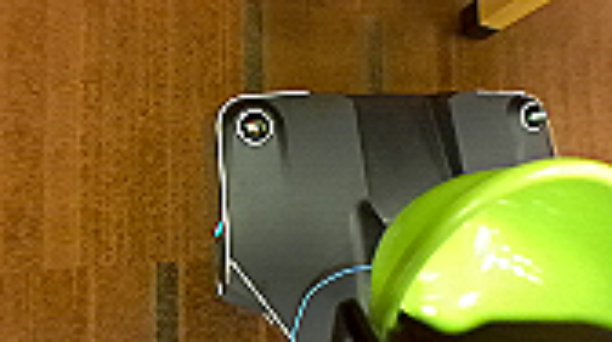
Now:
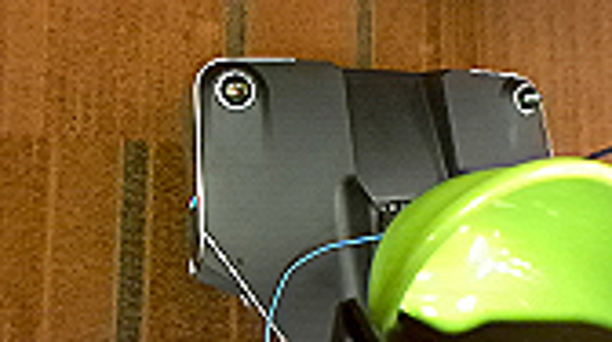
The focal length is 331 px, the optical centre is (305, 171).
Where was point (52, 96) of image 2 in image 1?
[88, 230]
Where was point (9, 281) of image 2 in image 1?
out of view
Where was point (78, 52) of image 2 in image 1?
[110, 185]
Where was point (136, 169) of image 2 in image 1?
[167, 291]
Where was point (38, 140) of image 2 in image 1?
[77, 273]
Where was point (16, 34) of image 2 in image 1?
[53, 175]
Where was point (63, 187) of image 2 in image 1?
[101, 315]
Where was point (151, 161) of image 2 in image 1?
[181, 282]
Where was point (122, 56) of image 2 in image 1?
[150, 183]
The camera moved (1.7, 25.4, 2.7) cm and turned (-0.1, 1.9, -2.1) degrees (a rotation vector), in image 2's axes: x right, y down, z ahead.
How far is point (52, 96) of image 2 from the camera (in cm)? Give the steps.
In image 1: (88, 230)
Lens distortion: small
Without the rotation = (88, 230) rotated by (0.1, -1.9, 2.1) degrees = (70, 222)
Parallax in y = 222 - 96 = 126 px
Pixels from centre = 222 - 171 = 51 px
Depth = (focal length * move down - pixels from centre * move ahead) / parallax = (331 * 25.4 - 51 * 2.7) / 126 = (8407.4 - 137.7) / 126 = 8269.7 / 126 = 65.6 cm
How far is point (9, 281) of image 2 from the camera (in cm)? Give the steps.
In image 1: out of view, so can't triangulate
Depth by eye ≈ 61.5 cm
